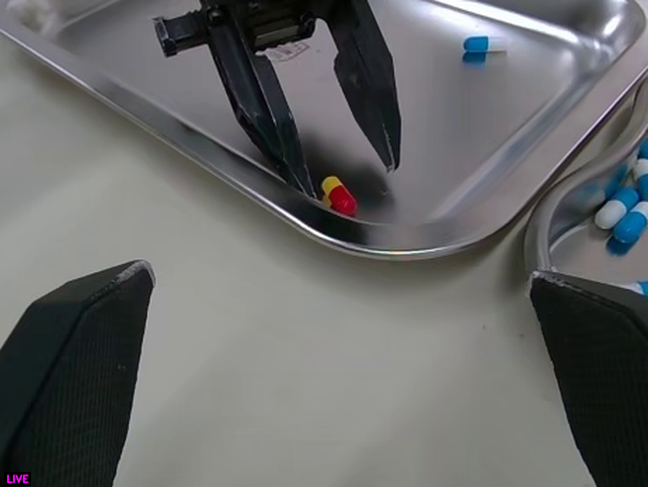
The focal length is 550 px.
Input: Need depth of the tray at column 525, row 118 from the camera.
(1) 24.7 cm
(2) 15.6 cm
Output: 1
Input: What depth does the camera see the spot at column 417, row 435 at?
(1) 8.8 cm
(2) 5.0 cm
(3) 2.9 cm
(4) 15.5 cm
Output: 4
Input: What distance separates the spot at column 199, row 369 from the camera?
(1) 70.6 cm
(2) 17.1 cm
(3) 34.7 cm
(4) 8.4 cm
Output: 2
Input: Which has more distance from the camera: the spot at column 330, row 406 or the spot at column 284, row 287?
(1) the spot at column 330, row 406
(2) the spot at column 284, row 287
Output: 2
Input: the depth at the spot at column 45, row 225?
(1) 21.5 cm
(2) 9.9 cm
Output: 1
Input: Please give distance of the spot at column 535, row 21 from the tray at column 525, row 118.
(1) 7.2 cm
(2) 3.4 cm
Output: 1
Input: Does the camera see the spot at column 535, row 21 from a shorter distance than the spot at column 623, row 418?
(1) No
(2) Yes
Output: 1
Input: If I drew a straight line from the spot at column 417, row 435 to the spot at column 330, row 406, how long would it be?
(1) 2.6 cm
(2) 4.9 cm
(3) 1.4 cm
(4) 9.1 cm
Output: 1
